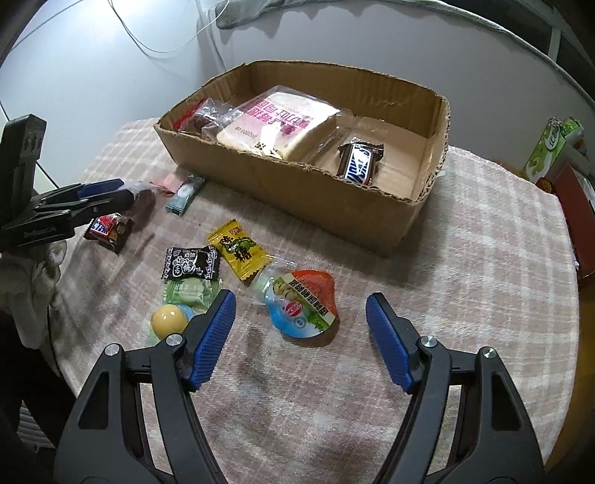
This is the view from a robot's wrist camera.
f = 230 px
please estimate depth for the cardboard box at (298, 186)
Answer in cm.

13.5 centimeters or so.

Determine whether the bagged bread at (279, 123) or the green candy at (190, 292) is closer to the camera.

The nearer one is the green candy.

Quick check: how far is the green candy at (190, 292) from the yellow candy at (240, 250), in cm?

Somewhere around 5.0 centimeters.

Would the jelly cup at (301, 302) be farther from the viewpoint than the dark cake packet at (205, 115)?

No.

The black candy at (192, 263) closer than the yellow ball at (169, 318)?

No.

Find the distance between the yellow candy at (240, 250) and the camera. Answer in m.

Somewhere near 0.162 meters.

